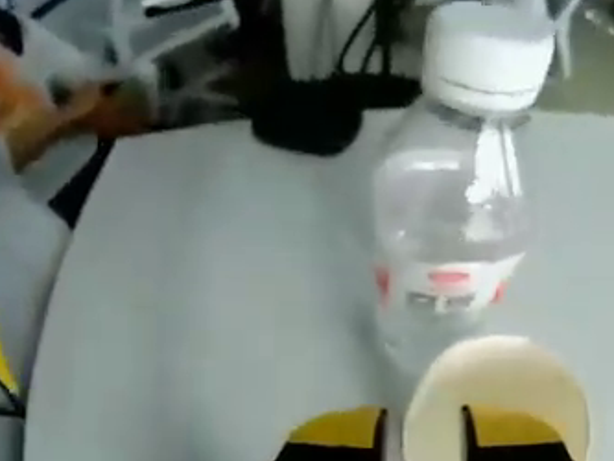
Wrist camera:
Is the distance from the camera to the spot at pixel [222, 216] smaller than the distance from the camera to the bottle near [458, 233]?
Nope.
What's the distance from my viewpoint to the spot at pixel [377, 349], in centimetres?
Approx. 20.8 centimetres.
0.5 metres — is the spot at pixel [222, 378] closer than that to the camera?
Yep.
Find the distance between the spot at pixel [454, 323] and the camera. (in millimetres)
Approx. 144 millimetres.
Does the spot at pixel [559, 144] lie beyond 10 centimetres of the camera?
Yep.
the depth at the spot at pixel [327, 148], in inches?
Approx. 12.0 inches.
